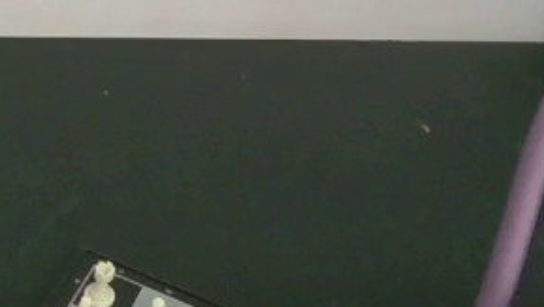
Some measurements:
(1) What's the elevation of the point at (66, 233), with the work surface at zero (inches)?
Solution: Measured up from the work surface, the point at (66, 233) is at 0.0 inches.
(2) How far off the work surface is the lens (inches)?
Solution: The lens's height over the work surface is 14.3 inches.
